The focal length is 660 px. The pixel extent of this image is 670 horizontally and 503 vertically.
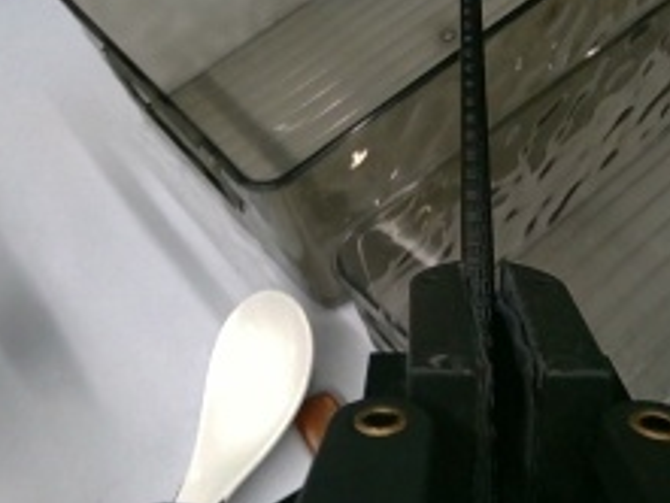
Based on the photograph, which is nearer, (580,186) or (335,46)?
(580,186)

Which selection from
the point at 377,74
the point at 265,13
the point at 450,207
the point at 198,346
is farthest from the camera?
the point at 265,13

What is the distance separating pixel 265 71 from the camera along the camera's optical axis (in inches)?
12.62

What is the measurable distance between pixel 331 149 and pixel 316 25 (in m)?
0.17

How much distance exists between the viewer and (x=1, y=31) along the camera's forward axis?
38.6 cm

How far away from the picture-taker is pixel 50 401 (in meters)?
0.25

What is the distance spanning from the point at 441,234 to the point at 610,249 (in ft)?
0.25

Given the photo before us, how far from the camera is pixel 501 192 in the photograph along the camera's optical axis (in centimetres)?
20.0

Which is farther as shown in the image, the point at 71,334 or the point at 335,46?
the point at 335,46

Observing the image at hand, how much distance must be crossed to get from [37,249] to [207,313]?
8.9 cm

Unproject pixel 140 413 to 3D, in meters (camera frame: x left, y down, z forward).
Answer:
(0.068, 0.058, 0.242)

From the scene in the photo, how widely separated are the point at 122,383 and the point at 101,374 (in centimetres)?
1.0

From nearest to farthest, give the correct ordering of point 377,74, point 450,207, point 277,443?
point 450,207, point 277,443, point 377,74

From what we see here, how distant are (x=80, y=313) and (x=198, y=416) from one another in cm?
7.1

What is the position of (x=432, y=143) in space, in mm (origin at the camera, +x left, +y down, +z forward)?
(-31, -34, 208)

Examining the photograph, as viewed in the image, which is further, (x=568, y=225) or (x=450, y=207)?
(x=568, y=225)

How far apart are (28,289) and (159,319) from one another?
63 mm

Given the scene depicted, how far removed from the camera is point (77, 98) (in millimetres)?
342

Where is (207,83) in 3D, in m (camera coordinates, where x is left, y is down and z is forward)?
(0.059, -0.080, 0.324)

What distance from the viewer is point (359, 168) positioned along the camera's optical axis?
19.4 centimetres

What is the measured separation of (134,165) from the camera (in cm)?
30.9

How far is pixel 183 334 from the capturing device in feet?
0.84

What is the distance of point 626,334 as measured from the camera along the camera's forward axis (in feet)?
0.70
